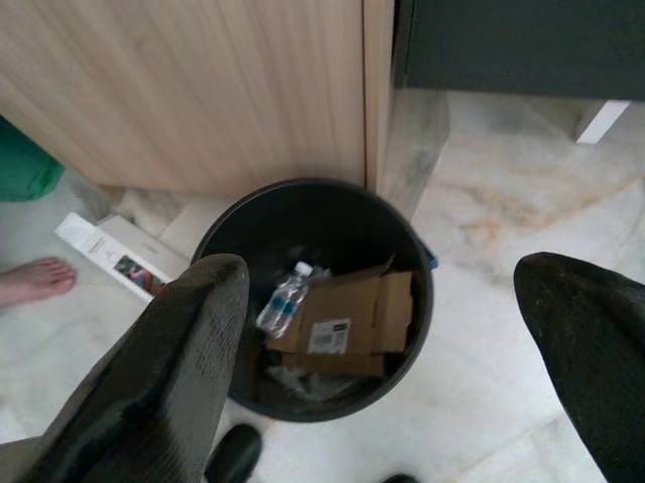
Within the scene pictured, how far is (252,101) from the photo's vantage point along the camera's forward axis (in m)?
0.486

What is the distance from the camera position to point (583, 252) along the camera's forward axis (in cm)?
72.1

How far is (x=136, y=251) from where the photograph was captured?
2.628 ft

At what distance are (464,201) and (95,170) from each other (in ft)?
2.289

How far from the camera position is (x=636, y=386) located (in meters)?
0.063

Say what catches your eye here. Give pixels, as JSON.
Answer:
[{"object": "water bottle", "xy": [283, 299]}]

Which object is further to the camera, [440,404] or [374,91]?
[440,404]

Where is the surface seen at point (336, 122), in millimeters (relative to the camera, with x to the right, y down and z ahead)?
(17, -142, 493)

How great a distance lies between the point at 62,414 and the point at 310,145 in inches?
20.19

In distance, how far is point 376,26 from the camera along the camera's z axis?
0.364m

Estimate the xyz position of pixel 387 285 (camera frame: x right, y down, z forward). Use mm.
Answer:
(85, 60, 531)

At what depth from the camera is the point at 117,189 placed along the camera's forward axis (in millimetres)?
862

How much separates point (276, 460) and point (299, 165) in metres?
0.463

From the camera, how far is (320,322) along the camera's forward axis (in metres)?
0.638

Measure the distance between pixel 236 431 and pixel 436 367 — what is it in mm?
341

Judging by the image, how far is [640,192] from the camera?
29.58 inches

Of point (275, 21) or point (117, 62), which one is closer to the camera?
point (275, 21)

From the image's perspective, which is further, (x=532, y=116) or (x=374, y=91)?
(x=532, y=116)
